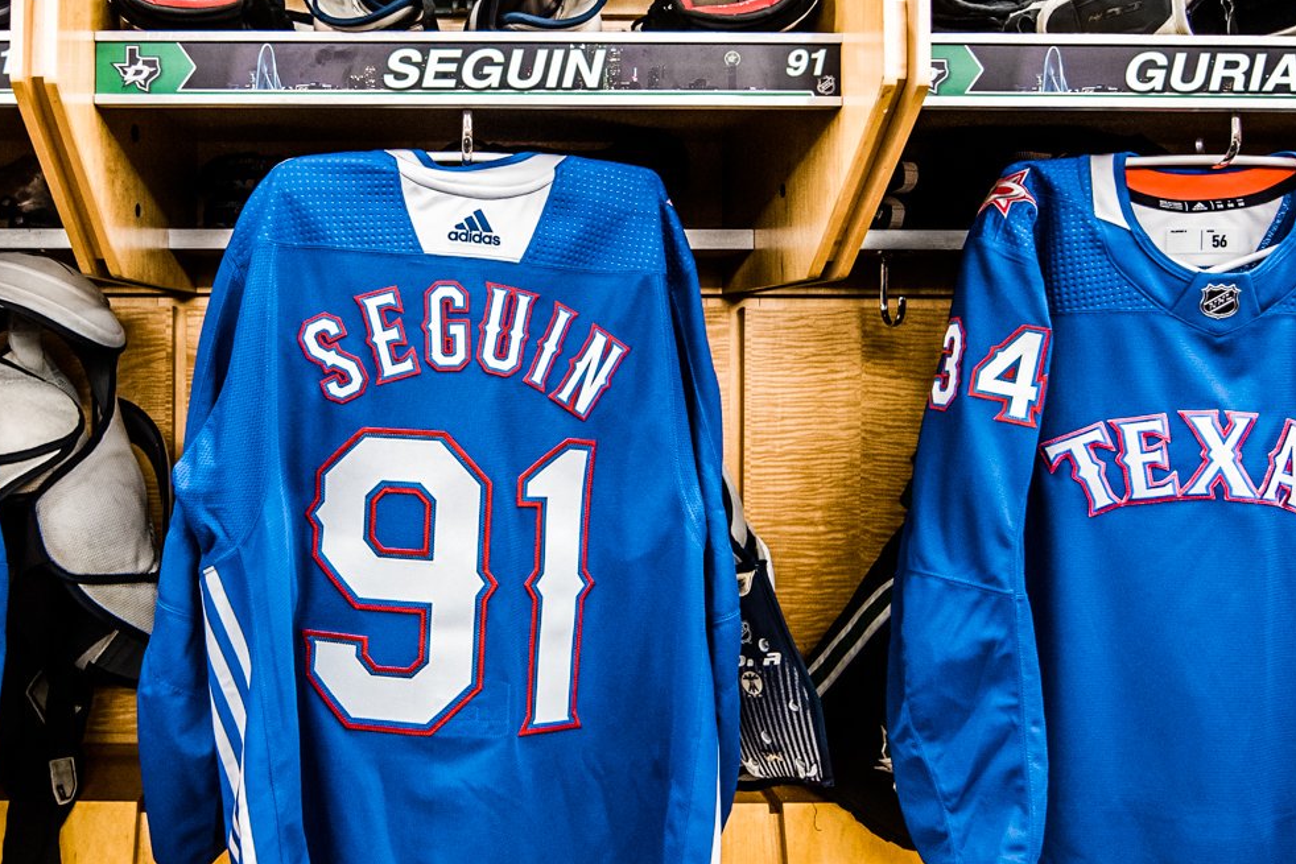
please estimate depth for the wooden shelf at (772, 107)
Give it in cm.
125
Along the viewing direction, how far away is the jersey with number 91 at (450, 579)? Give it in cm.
121
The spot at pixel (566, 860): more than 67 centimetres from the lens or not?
yes
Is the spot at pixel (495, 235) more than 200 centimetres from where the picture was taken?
no
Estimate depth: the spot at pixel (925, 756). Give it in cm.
120
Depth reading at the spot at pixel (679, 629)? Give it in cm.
121
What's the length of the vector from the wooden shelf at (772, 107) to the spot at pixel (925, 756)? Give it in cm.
65
